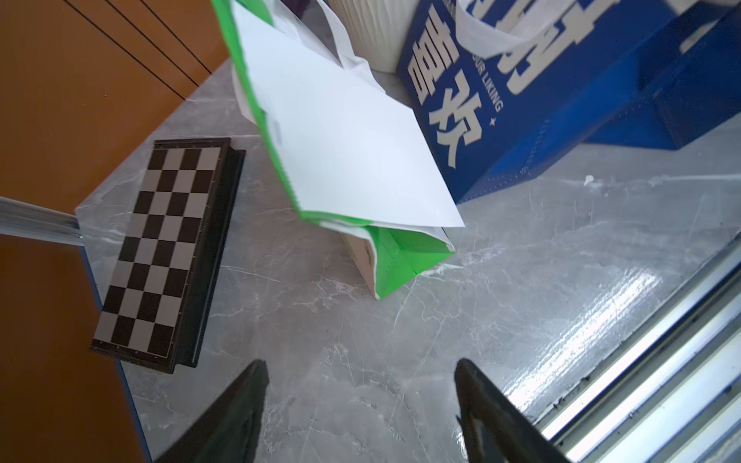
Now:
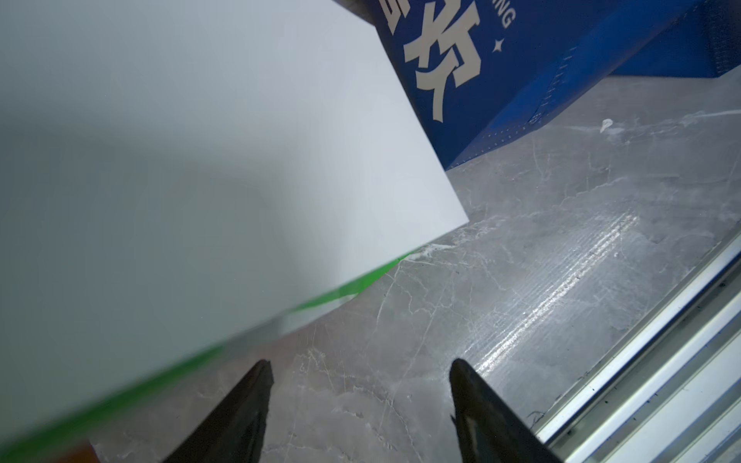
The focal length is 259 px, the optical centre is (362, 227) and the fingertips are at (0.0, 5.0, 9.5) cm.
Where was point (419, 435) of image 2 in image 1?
[425, 429]
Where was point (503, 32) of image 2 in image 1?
[496, 114]
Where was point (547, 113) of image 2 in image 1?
[533, 167]
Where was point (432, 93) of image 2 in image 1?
[448, 147]
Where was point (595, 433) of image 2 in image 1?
[581, 443]
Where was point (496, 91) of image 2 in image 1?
[492, 150]
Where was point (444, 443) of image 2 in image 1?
[447, 439]
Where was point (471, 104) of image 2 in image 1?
[475, 156]
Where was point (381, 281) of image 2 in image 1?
[400, 291]
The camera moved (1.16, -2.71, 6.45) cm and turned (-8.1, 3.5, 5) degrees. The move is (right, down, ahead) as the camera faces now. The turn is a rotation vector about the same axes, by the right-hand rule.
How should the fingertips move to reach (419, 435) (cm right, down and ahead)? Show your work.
Match in image 1: (425, 429)
Lens distortion: small
Corrected for the turn = (425, 429) rotated by (8.1, -3.5, -5) degrees = (418, 369)
Disparity in y = 369 - 435 = -66 px
Pixels from centre = 369 - 227 = 142 px
Depth = (focal length * move down - pixels from centre * move ahead) / disparity = (259 * (-2.71) - 142 * 6.45) / (-66) = (-701.89 - 915.9) / (-66) = -1617.79 / (-66) = 24.5 cm
Right of the camera: about 5.4 cm
Down from the camera: about 18.4 cm
From the fingertips = (right, down, depth) - fingertips = (5.4, 18.4, 24.5) - (0.0, 5.0, 9.5) = (5.4, 13.4, 15.0) cm
If I closed now, would that point be between the fingertips? no
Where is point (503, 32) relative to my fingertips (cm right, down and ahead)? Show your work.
Match in image 1: (496, 114)
Lens distortion: small
Corrected for the turn = (496, 114) rotated by (8.1, -3.5, -5) degrees = (474, 60)
Disparity in x = 474 - 503 = -29 px
Pixels from centre = 474 - 362 = 112 px
Depth = (focal length * move right - pixels from centre * move ahead) / disparity = (259 * 1.16 - 112 * 6.45) / (-29) = (300.44 - 722.4) / (-29) = -421.96 / (-29) = 14.6 cm
Right of the camera: about 8.0 cm
Down from the camera: about -10.3 cm
From the fingertips = (right, down, depth) - fingertips = (8.0, -10.3, 14.6) - (0.0, 5.0, 9.5) = (8.0, -15.3, 5.1) cm
If I closed now, would that point be between the fingertips? no
